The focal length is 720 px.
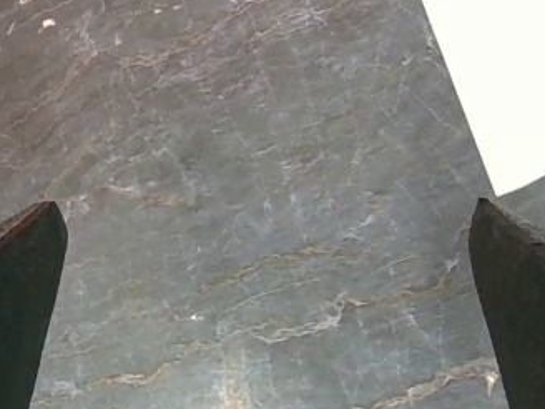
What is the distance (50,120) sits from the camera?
0.362 metres

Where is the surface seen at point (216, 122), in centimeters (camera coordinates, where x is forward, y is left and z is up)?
(33.4, 2.6, 3.9)

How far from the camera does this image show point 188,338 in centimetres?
31.6

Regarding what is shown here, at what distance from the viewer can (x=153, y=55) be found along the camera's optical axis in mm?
352

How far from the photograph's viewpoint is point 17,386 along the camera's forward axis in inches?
4.98

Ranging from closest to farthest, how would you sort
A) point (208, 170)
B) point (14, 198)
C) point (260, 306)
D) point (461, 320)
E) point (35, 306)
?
point (35, 306) → point (461, 320) → point (260, 306) → point (208, 170) → point (14, 198)

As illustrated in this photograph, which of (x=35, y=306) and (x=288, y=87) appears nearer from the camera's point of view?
(x=35, y=306)

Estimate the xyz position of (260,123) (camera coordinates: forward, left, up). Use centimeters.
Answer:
(32.7, 0.6, 3.7)

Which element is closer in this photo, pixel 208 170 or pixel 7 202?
pixel 208 170

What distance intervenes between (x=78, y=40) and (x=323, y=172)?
0.152 metres

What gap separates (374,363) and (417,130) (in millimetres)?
98

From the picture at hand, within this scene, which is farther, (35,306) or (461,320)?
(461,320)

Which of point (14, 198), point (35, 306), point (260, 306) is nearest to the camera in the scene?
point (35, 306)

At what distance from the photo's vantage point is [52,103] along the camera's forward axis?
0.364 m

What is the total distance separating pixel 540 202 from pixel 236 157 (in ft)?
0.432

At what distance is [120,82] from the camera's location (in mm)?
355

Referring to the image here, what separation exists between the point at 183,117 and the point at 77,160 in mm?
59

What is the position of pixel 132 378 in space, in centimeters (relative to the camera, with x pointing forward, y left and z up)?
(32.0, 6.1, -7.5)

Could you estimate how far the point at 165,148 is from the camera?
1.112 ft

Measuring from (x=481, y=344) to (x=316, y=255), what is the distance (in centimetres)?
7.4

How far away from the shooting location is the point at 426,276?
0.958 feet

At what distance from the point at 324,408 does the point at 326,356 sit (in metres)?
0.020

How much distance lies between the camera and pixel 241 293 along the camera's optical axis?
0.313m
